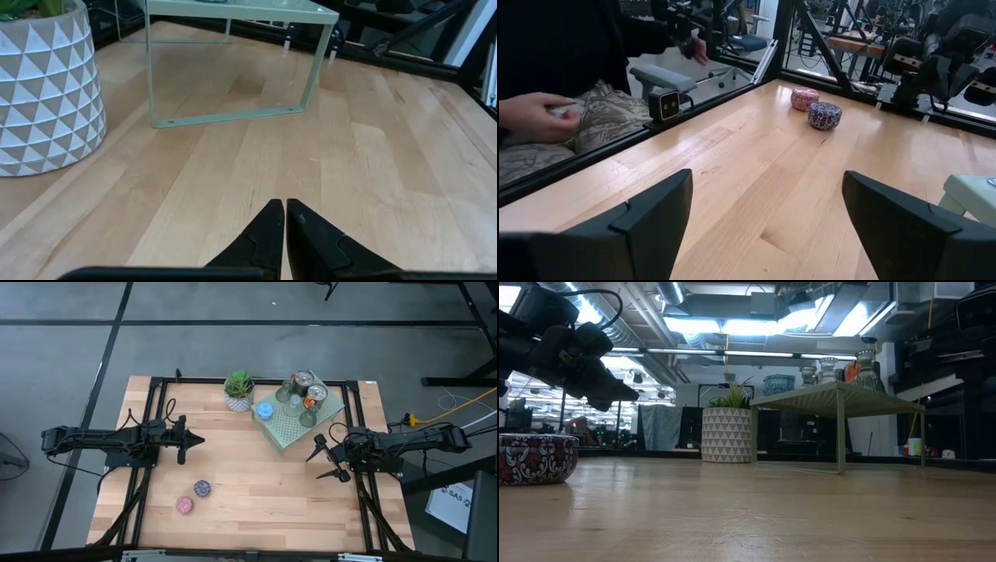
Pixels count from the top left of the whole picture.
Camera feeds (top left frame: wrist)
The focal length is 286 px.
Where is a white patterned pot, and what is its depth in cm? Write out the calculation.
Location: (33, 97)
Edges: (20, 19), (44, 173)
Size in the image = sqrt((44 - 20)^2 + (173 - 19)^2) = 156 px
True size ≈ 12.3 cm
Distance from the camera = focal length * true size / size in the image = 286 * 12.3 / 156 = 22.6 cm
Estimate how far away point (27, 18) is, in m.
0.21
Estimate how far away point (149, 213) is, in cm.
23.5
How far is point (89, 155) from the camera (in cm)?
27.6
